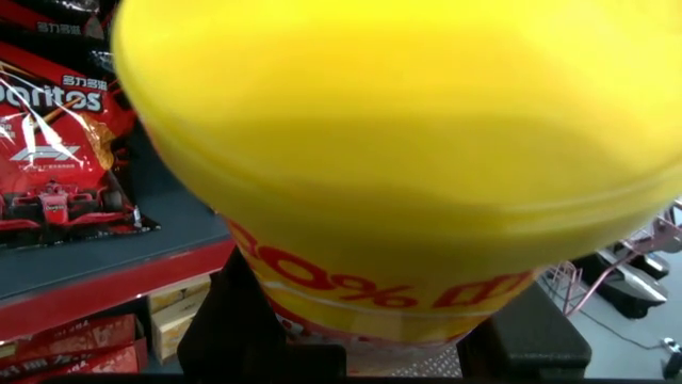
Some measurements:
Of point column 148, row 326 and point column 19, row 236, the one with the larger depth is point column 148, row 326.
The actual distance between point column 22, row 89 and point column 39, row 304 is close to 8.6 inches.
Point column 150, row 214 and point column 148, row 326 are 11.6 inches apart.
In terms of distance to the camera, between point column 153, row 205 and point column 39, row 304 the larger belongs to point column 153, row 205.
